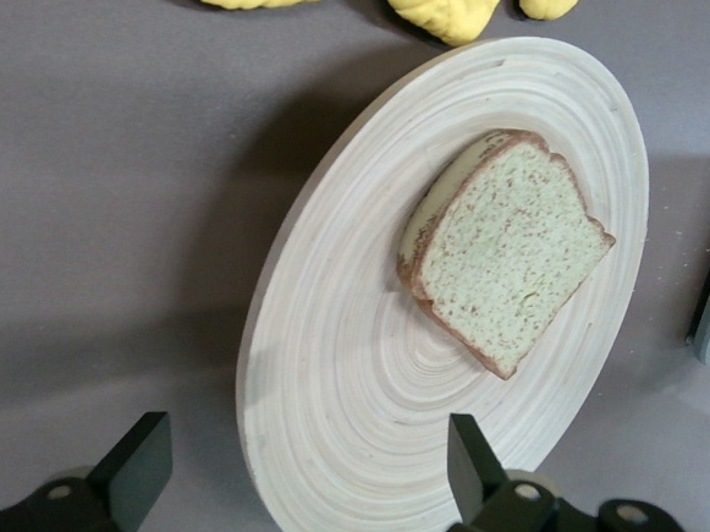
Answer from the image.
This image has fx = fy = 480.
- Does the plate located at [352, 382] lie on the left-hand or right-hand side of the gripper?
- Right.
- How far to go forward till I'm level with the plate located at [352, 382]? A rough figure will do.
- 0.08 m.
